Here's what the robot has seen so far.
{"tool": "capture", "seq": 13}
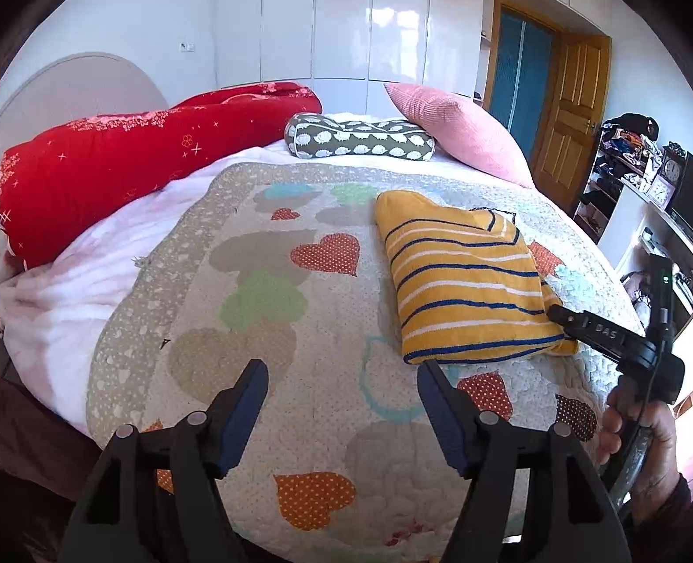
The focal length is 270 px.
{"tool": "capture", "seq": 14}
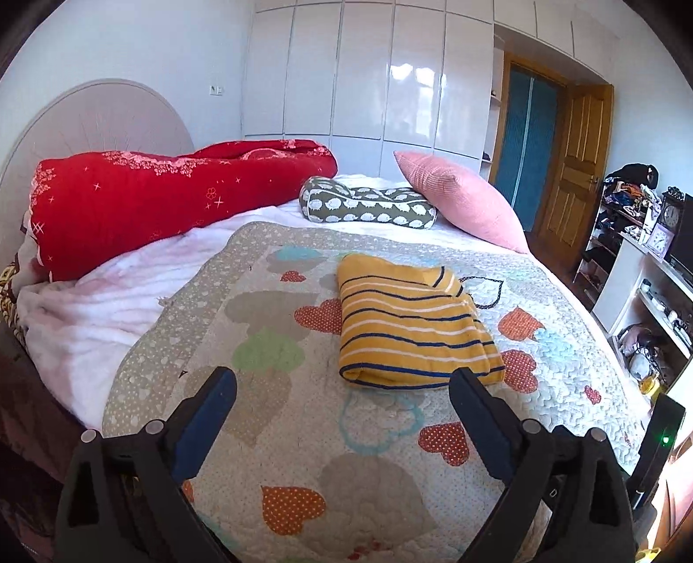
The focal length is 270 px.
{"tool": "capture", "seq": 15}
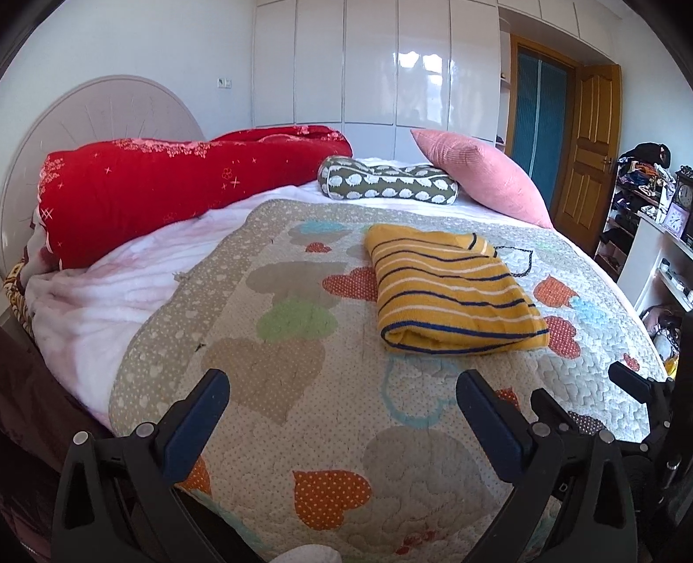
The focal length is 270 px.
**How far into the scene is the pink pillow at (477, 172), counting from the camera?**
0.577 m

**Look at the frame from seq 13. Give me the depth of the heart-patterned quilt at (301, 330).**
0.257 m

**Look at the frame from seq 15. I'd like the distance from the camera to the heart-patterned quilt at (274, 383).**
0.232 m

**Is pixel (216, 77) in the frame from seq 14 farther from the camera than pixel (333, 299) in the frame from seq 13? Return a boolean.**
true

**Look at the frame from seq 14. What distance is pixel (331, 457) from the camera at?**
0.217 m

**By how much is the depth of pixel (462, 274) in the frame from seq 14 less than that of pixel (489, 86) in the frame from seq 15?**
0.960 m

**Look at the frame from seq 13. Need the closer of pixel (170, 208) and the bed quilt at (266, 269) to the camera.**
the bed quilt at (266, 269)

